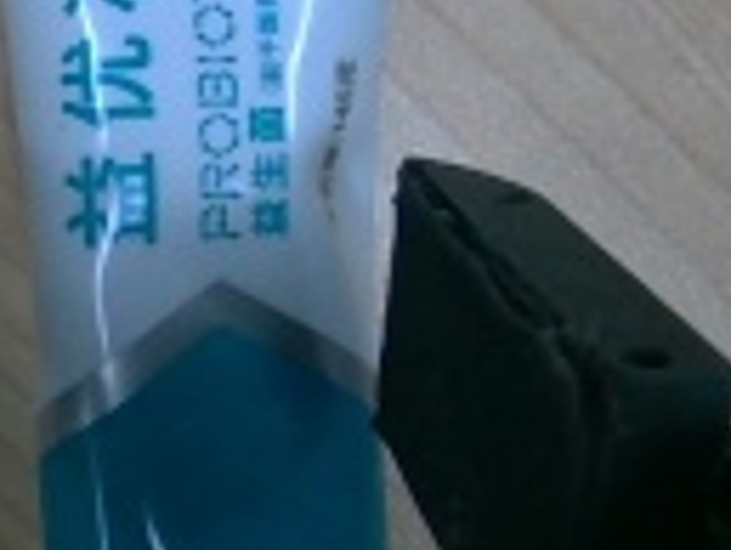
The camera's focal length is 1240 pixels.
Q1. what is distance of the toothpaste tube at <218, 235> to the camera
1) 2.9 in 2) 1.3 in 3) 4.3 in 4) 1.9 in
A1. 3

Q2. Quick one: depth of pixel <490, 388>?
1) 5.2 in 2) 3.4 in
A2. 2

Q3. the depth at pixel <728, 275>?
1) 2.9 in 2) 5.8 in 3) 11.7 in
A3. 2

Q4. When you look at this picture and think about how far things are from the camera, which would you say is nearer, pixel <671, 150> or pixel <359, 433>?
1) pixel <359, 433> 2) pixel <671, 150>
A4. 1

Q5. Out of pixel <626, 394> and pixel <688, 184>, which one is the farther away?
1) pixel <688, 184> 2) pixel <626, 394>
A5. 1

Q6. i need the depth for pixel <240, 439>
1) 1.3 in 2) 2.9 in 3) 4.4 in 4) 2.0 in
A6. 3

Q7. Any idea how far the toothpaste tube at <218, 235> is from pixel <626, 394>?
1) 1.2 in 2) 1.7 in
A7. 2

